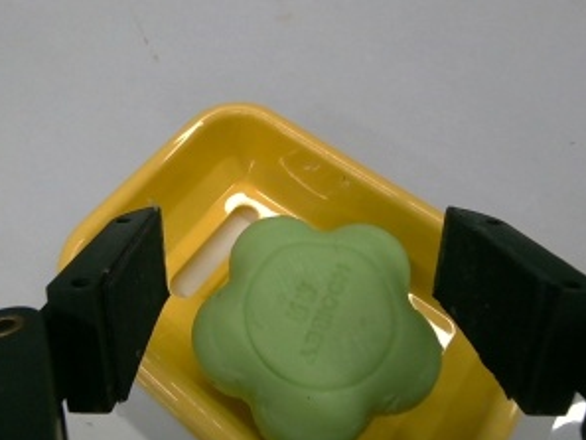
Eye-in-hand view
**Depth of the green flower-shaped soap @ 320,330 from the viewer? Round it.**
11 cm.

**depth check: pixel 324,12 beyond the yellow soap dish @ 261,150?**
Yep.

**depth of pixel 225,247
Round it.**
16 cm.

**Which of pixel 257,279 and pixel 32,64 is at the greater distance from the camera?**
Pixel 32,64.

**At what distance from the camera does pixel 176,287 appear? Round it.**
15 cm.

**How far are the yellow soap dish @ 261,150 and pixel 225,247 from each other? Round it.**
4 cm.

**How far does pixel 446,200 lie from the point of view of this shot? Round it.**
18 cm.

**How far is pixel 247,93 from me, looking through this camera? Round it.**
20 cm.

